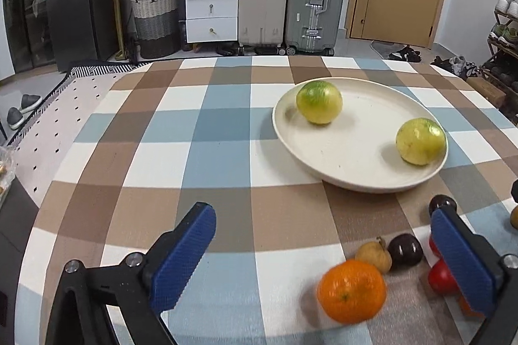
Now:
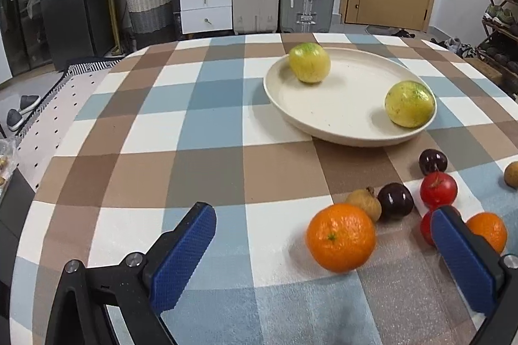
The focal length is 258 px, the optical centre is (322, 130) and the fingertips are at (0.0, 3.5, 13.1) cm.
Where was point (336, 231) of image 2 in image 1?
[349, 290]
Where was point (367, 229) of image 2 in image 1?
[379, 287]
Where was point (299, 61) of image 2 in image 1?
[310, 103]
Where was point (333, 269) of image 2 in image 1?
[343, 321]
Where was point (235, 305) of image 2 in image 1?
out of view
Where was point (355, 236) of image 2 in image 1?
[367, 295]
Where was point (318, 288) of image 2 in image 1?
[328, 337]
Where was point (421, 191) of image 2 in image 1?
[430, 238]
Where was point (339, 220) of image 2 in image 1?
[352, 279]
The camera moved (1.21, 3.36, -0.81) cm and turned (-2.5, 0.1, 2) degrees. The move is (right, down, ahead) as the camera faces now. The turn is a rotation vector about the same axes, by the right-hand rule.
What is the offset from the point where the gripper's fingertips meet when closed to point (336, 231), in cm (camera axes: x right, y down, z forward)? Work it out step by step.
Same point in image 1: (349, 290)
Lens distortion: too large to triangulate
Depth ≈ 15.9 cm
Right of the camera ≈ 0.9 cm
Down from the camera ≈ 6.5 cm
From the fingertips = (right, down, depth) − fingertips = (0.9, 6.5, 15.9) − (0.0, 3.5, 13.1) = (0.9, 3.0, 2.8) cm
Between the fingers? no
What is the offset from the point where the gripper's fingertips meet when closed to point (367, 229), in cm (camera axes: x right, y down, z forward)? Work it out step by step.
Same point in image 1: (379, 287)
Lens distortion: too large to triangulate
Depth ≈ 16.5 cm
Right of the camera ≈ 3.0 cm
Down from the camera ≈ 6.7 cm
From the fingertips = (right, down, depth) − fingertips = (3.0, 6.7, 16.5) − (0.0, 3.5, 13.1) = (3.0, 3.2, 3.4) cm
Between the fingers? no
